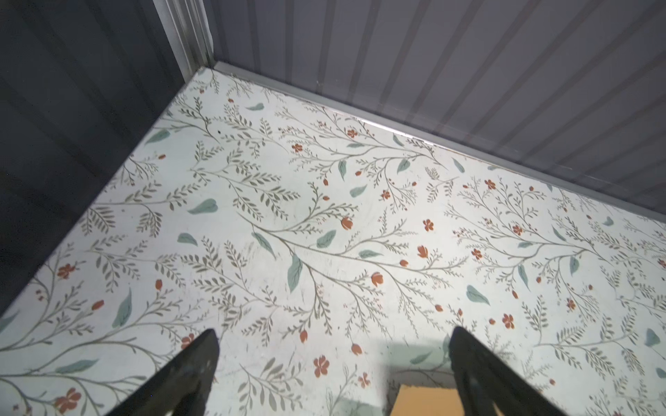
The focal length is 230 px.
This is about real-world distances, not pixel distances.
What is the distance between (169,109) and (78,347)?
0.890 feet

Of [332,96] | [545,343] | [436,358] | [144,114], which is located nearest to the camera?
[436,358]

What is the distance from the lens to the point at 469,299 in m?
0.29

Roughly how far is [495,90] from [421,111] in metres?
0.11

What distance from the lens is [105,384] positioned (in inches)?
7.85

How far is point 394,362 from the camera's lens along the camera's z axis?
0.25 m

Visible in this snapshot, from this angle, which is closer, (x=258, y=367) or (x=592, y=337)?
(x=258, y=367)

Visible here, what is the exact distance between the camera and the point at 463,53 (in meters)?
0.32

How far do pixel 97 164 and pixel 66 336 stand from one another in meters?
0.19

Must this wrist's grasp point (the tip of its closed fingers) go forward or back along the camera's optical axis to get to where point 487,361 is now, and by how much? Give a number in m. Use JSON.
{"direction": "back", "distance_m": 0.020}

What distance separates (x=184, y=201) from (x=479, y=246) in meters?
0.39

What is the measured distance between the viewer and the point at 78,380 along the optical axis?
198 millimetres

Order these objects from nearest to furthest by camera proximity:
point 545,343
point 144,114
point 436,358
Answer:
point 436,358 → point 545,343 → point 144,114

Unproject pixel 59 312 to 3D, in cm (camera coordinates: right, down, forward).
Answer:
(-25.1, 8.9, 21.4)

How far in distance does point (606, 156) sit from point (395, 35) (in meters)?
0.40

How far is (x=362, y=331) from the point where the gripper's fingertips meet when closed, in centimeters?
18.0

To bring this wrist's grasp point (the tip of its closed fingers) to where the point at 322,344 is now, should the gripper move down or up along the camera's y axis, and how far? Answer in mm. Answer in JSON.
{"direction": "down", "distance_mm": 81}

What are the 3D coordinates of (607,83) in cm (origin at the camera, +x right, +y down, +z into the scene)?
(36.2, -15.4, 30.8)

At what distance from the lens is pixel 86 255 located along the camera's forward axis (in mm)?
236

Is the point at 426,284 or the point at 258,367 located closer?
the point at 258,367

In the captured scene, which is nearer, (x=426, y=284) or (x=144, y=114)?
(x=426, y=284)

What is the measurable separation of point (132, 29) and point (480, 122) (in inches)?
20.42

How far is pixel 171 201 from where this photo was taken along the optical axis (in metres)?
0.27

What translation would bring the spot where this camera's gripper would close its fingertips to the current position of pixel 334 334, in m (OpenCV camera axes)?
(0.002, 0.074, 0.154)

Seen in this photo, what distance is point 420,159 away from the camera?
1.228 feet

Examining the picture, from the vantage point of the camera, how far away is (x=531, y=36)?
0.945ft

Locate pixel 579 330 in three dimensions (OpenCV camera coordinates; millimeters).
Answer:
(319, 147, 302)
